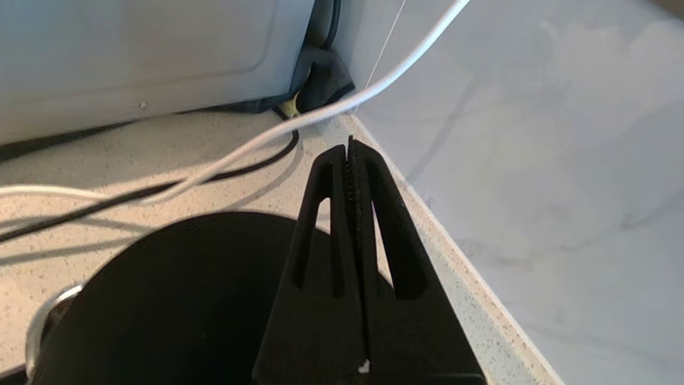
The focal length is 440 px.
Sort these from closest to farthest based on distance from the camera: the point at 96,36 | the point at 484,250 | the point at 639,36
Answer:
the point at 639,36 → the point at 96,36 → the point at 484,250

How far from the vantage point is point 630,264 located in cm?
27.4

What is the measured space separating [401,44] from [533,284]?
21.4 centimetres

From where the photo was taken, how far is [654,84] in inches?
9.32

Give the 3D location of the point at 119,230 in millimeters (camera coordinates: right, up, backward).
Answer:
(-174, -30, -335)

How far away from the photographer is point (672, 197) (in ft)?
0.808

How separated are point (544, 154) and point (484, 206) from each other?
0.067m

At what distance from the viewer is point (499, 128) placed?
31.9 centimetres

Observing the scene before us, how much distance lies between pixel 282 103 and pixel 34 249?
0.259 meters

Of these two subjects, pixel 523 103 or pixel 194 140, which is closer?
pixel 523 103

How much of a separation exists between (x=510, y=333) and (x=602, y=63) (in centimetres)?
20.4

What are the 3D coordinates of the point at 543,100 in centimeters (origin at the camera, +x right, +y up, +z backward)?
(12.7, 5.9, -28.7)

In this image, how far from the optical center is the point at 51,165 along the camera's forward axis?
1.101 feet

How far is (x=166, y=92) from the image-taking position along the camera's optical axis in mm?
362

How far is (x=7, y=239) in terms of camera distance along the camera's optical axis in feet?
0.990

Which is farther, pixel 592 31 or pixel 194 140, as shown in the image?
pixel 194 140

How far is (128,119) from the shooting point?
0.361 meters

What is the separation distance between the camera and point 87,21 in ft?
0.908

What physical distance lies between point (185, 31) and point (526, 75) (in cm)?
24.7

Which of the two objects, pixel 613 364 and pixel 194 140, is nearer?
pixel 613 364

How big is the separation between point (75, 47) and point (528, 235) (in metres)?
0.342

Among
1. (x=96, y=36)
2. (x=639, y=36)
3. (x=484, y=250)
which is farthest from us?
(x=484, y=250)

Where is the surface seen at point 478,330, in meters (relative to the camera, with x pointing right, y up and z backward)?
(0.108, -0.110, -0.366)
